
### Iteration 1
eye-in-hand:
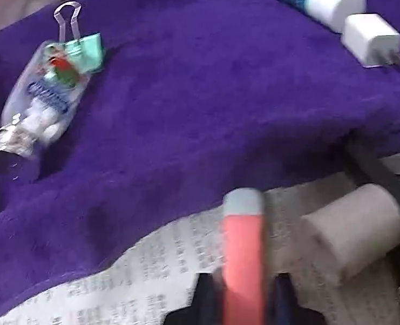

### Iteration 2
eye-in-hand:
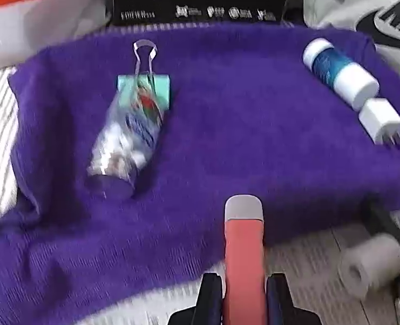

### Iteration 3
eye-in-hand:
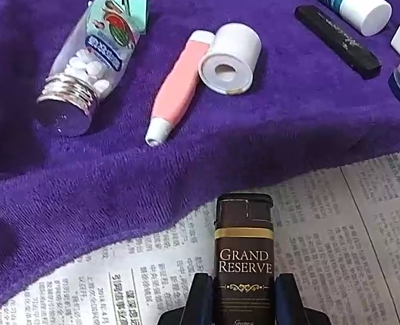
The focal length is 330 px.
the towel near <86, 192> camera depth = 12 cm
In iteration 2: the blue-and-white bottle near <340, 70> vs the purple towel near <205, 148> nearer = The purple towel
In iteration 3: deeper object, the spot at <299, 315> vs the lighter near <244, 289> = The lighter near <244, 289>
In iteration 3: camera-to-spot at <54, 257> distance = 13 cm
